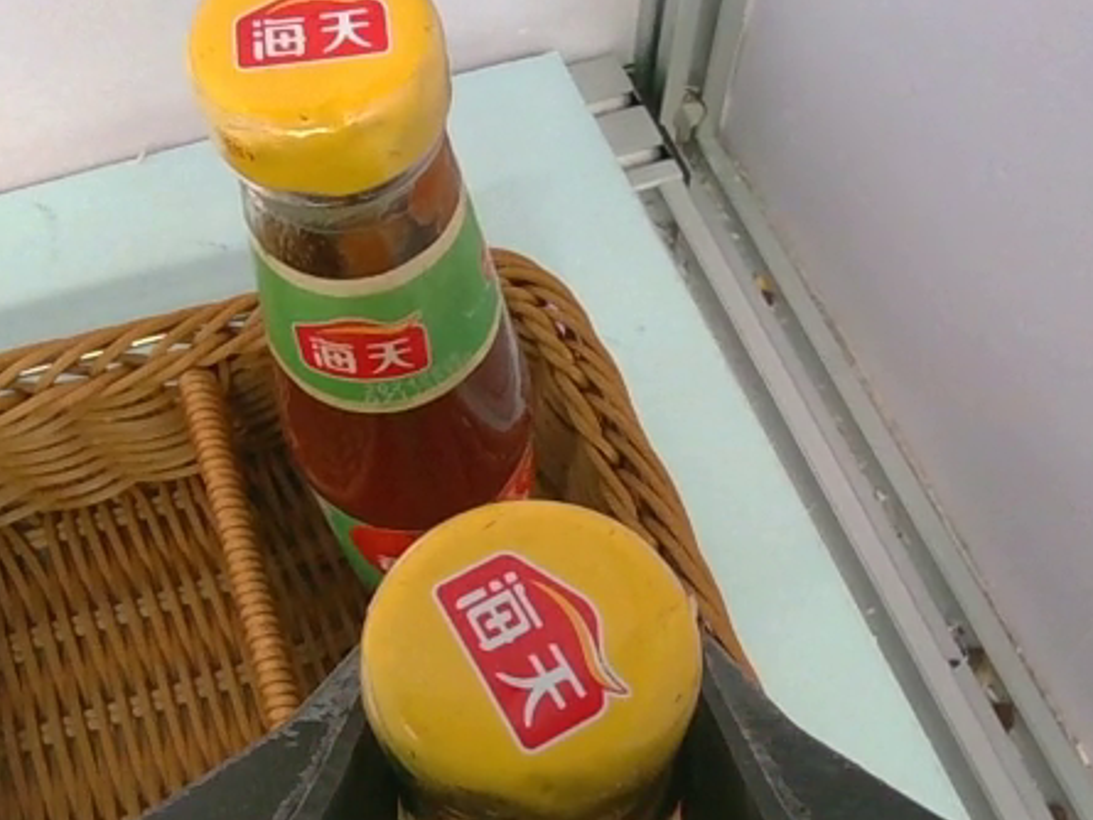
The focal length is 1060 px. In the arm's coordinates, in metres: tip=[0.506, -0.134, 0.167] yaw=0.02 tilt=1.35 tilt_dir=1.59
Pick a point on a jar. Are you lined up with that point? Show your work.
Jar: pixel (534, 661)
Spot straight below the gripper: (542, 665)
Offset right in the image: about -0.001 m
Offset up in the image: about -0.015 m
Image right, in the arm's axes = (cos(yaw), sin(yaw)) = (cos(0.02), sin(0.02)) = (1.000, 0.020)
Image up, in the arm's axes = (-sin(yaw), cos(yaw)) = (-0.020, 1.000)
Move = offset right * image right + offset up * image up = -0.001 * (1.000, 0.020) + (-0.015) * (-0.020, 1.000) = (-0.001, -0.015) m
Goal = tip + move = (0.506, -0.134) + (-0.001, -0.015) = (0.505, -0.149) m
Distance to move = sqrt((-0.001)^2 + (-0.015)^2) = 0.015 m
Lined up (within 0.02 m)? 0.015 < 0.02, so yes
